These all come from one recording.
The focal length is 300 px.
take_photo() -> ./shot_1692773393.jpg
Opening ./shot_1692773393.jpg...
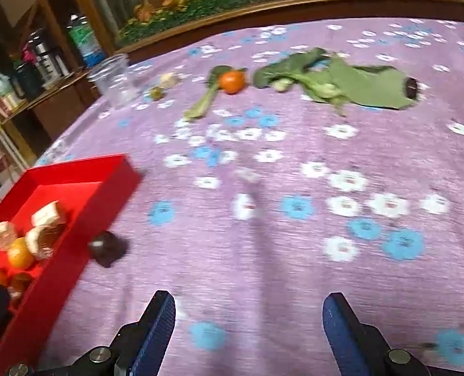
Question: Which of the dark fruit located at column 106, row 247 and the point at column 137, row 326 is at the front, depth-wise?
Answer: point at column 137, row 326

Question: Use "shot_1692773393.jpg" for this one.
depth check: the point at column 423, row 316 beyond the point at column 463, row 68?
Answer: No

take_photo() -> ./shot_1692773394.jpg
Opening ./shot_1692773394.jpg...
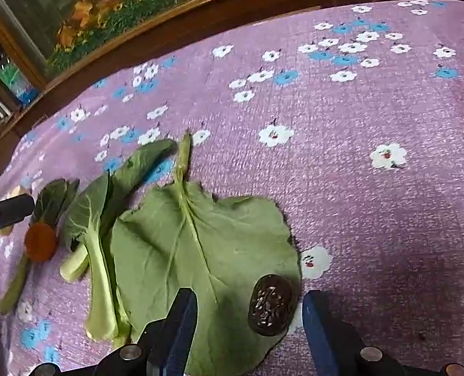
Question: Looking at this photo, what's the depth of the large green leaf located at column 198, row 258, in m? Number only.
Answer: 0.158

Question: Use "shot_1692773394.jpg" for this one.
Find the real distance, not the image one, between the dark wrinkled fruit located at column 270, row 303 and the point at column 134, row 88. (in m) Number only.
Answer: 0.381

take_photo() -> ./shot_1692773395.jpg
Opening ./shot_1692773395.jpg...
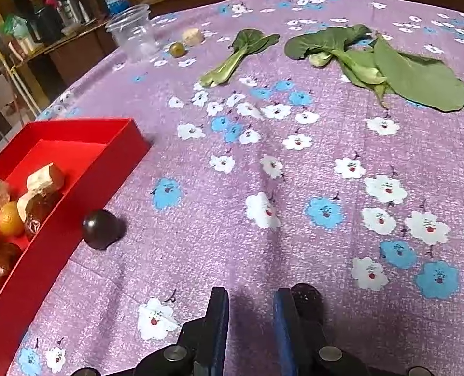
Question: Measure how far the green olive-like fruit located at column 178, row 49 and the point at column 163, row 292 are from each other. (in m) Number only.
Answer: 0.350

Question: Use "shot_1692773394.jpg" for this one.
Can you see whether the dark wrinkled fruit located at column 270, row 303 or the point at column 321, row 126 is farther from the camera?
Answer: point at column 321, row 126

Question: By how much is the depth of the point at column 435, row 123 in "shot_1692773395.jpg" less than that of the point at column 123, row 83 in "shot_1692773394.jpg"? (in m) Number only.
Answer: 0.230

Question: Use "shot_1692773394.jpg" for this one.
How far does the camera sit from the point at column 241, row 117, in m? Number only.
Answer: 0.239

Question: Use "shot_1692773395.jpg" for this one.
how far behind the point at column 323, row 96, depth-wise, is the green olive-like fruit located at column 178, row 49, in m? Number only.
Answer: 0.146

